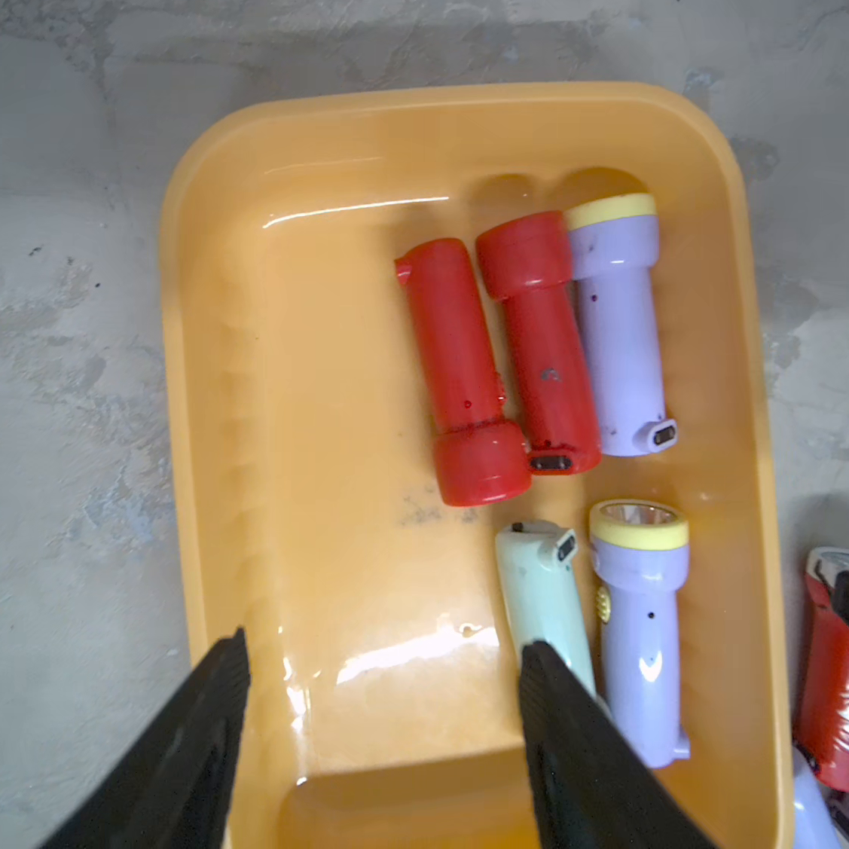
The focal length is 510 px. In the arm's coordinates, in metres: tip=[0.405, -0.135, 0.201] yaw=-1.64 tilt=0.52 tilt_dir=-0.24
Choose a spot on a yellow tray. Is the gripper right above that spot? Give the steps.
Yellow tray: at (329, 555)
Going straight down, the gripper lands at: (359, 502)
Offset right in the picture ≈ -0.016 m
Offset up in the picture ≈ -0.026 m
Picture right, in the arm's axes = (cos(yaw), sin(yaw)) = (cos(-1.64), sin(-1.64)) = (-0.069, -0.998)
Picture up, in the arm's axes = (-sin(yaw), cos(yaw)) = (0.998, -0.069)
Move = offset right × picture right + offset up × picture up = -0.016 × (-0.069, -0.998) + (-0.026) × (0.998, -0.069) = (-0.025, 0.018) m
Goal = tip + move = (0.405, -0.135) + (-0.025, 0.018) = (0.380, -0.117) m
Distance to move = √((-0.025)² + 0.018²) = 0.031 m
Lined up (within 0.02 m)? 0.031 ≥ 0.02, so no
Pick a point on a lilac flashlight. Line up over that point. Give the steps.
Lilac flashlight: at (610, 225)
Going straight down, the gripper lands at: (359, 502)
Offset right in the picture ≈ 0.118 m
Offset up in the picture ≈ 0.126 m
Picture right, in the arm's axes = (cos(yaw), sin(yaw)) = (cos(-1.64), sin(-1.64)) = (-0.069, -0.998)
Picture up, in the arm's axes = (-sin(yaw), cos(yaw)) = (0.998, -0.069)
Move = offset right × picture right + offset up × picture up = 0.118 × (-0.069, -0.998) + 0.126 × (0.998, -0.069) = (0.118, -0.126) m
Goal = tip + move = (0.405, -0.135) + (0.118, -0.126) = (0.523, -0.261) m
Distance to move = √(0.118² + (-0.126)²) = 0.173 m
Lined up already (within 0.02 m)? 0.173 ≥ 0.02, so no
